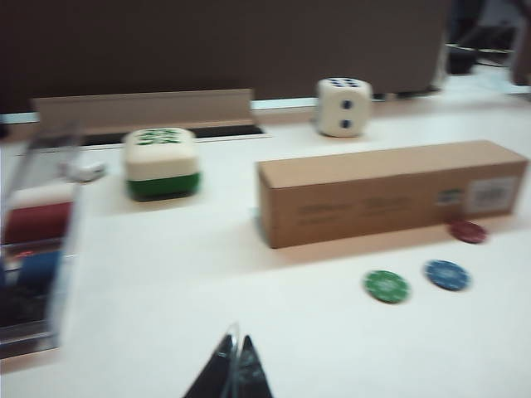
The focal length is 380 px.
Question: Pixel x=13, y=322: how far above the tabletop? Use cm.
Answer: 2.8

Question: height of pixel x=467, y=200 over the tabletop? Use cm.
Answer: 2.7

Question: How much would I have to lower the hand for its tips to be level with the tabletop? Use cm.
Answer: 14.8

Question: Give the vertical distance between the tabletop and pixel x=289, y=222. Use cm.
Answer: 2.8

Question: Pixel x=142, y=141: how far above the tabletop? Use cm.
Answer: 6.2

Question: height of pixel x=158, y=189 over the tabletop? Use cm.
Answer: 1.6

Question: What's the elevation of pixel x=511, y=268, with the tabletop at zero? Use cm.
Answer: 0.0

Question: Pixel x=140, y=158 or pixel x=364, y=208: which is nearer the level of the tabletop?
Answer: pixel x=364, y=208

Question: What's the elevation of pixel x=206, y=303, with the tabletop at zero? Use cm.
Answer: 0.0

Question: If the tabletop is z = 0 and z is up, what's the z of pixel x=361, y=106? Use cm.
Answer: 5.2

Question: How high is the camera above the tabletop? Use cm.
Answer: 22.9

